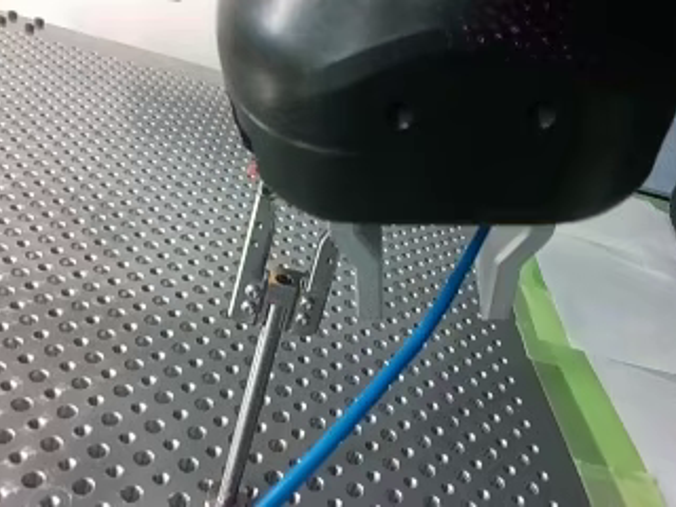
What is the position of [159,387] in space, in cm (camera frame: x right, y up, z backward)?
(-9.2, -7.0, -33.9)

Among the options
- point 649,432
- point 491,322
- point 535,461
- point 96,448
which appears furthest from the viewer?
point 491,322

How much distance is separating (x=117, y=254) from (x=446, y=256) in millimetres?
267

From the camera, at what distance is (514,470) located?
0.350 metres

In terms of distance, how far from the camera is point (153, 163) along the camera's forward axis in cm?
55.9

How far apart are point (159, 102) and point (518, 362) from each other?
0.454 meters

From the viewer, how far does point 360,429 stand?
34.9 cm

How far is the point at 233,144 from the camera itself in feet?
2.096

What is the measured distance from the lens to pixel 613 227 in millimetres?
762

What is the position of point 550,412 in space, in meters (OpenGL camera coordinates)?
(0.137, -0.103, -0.403)

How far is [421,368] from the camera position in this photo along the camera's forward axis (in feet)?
1.337

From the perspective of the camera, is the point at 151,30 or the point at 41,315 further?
the point at 151,30

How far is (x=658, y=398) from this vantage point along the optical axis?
0.451 m

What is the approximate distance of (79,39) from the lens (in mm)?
782

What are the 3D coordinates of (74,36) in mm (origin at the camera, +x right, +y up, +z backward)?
(-305, 252, -784)

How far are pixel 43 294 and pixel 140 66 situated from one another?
0.449m

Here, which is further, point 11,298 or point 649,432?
point 649,432

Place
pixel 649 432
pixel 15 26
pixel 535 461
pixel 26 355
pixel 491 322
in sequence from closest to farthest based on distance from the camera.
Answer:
1. pixel 26 355
2. pixel 535 461
3. pixel 649 432
4. pixel 491 322
5. pixel 15 26

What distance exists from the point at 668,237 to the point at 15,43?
2.640 feet

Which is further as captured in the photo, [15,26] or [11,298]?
[15,26]

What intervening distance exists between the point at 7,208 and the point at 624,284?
0.545m

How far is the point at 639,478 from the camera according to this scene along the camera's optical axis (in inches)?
14.51

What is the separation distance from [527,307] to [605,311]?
3.70 inches
